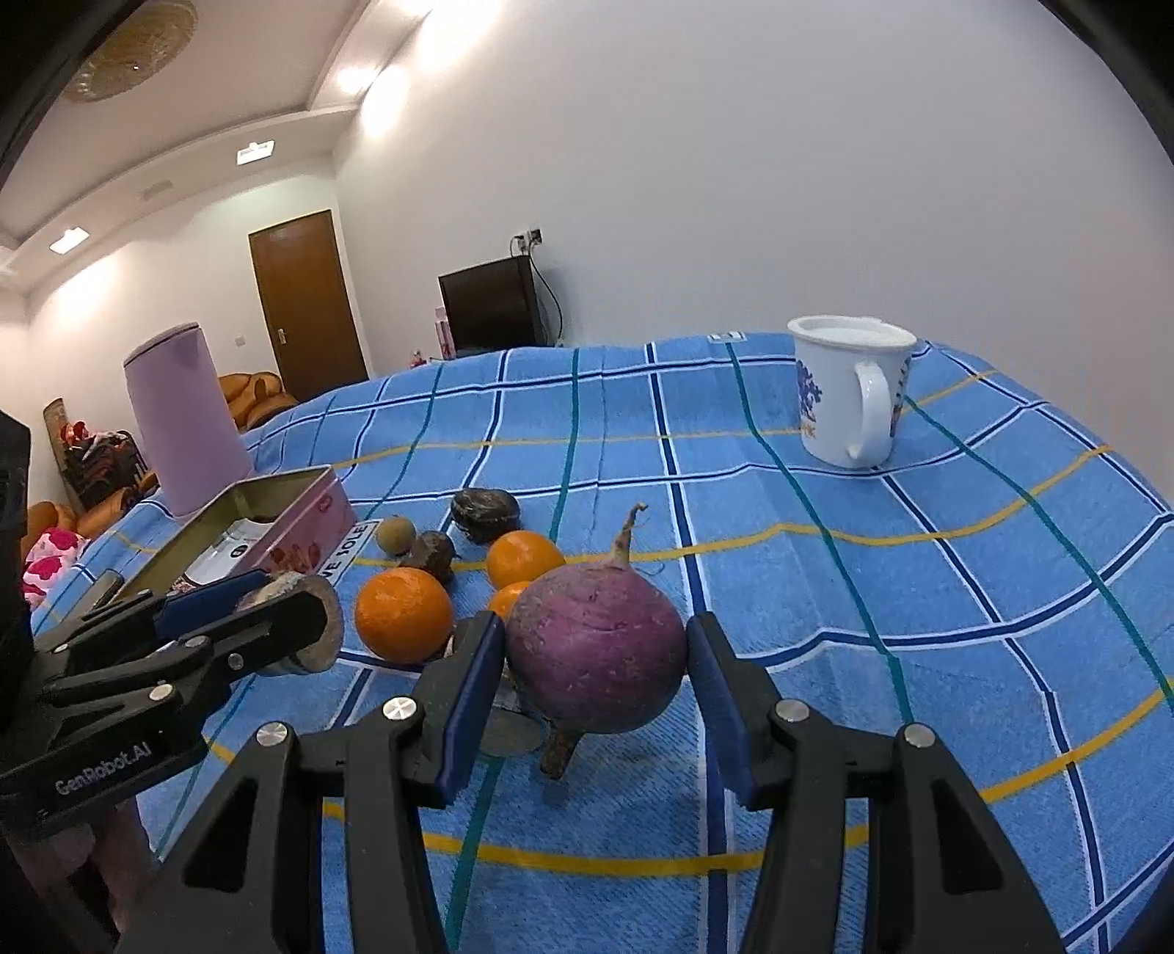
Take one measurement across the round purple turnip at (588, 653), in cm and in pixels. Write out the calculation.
Real size ≈ 4.3 cm
Endpoints: (529, 697), (666, 596)
Size in pixels = √((666 - 529)² + (697 - 596)²) = 170 px
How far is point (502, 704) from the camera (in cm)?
12.9
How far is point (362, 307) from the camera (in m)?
3.583
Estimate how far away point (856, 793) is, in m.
0.060
